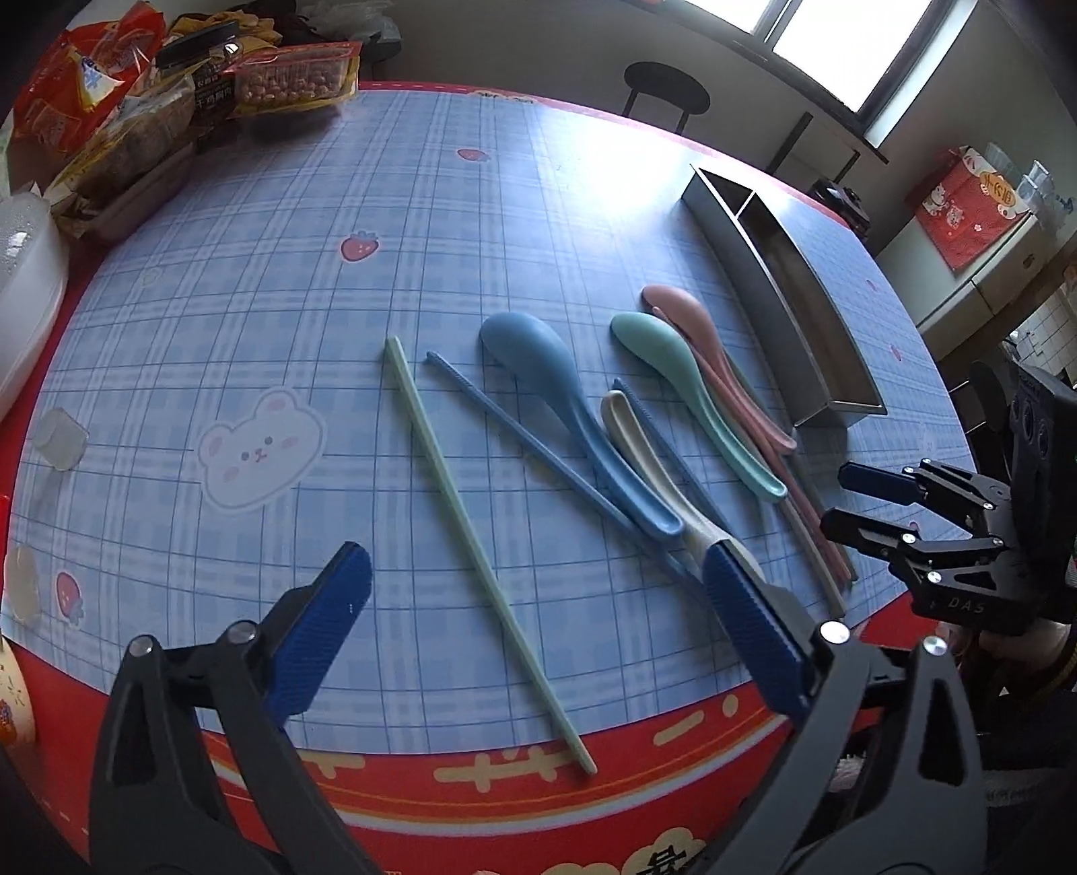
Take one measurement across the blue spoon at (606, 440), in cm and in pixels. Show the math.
Physical size: about 14.2 cm
Edge pixels: (498, 313), (682, 530)
Size in pixels = sqrt((682 - 498)^2 + (530 - 313)^2) = 285 px
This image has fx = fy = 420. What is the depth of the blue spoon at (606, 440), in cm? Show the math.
Depth = focal length * physical size / size in pixels = 420 * 14.2 / 285 = 20.9 cm
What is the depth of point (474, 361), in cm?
21.1
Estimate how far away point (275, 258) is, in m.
0.21
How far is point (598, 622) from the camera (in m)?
0.17
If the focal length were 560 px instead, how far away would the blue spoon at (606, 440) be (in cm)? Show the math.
Depth = focal length * physical size / size in pixels = 560 * 14.2 / 285 = 27.9 cm
